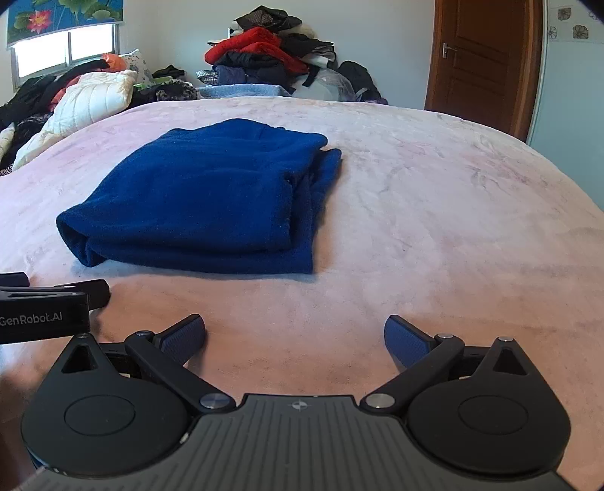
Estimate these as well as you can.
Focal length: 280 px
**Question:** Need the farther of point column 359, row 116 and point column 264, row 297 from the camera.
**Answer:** point column 359, row 116

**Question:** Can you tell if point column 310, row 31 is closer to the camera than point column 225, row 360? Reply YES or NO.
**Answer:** NO

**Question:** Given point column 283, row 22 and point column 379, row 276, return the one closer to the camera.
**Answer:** point column 379, row 276

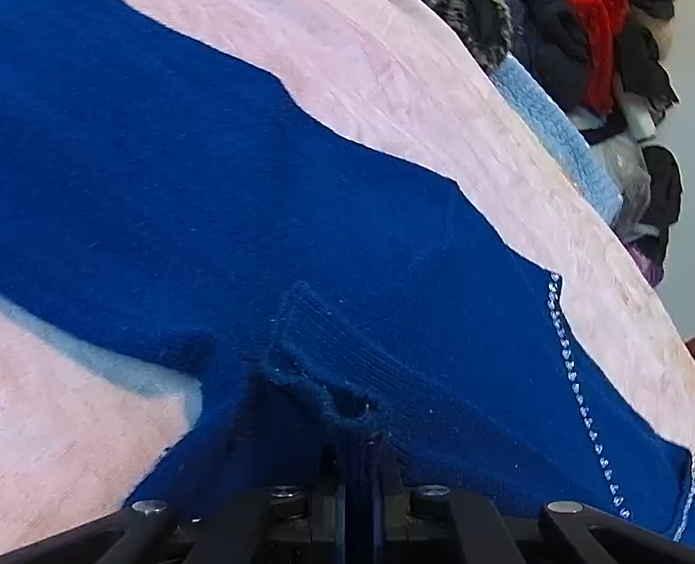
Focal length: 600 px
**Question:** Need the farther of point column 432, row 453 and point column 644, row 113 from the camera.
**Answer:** point column 644, row 113

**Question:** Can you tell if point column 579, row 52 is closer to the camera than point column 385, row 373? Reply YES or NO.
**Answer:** NO

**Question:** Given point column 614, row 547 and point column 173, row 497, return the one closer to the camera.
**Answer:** point column 614, row 547

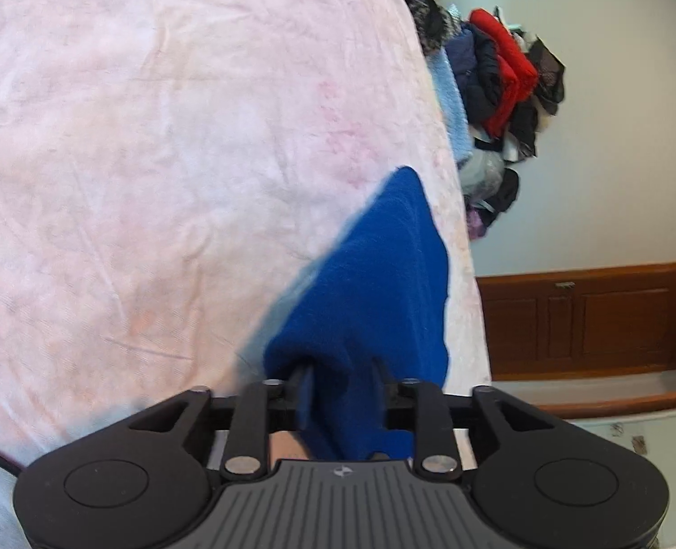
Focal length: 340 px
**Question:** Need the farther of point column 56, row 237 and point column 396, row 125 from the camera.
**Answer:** point column 396, row 125

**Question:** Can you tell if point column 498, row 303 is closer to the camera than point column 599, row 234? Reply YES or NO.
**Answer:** NO

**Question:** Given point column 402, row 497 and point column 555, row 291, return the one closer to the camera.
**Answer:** point column 402, row 497

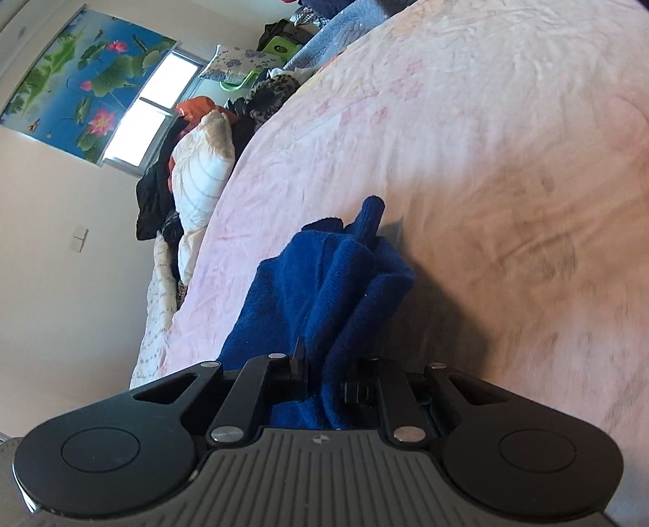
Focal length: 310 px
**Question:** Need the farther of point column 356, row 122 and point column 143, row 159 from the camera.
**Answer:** point column 143, row 159

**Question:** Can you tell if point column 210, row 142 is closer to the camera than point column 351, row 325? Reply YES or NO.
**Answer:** NO

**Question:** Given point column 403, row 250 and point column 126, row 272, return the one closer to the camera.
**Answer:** point column 403, row 250

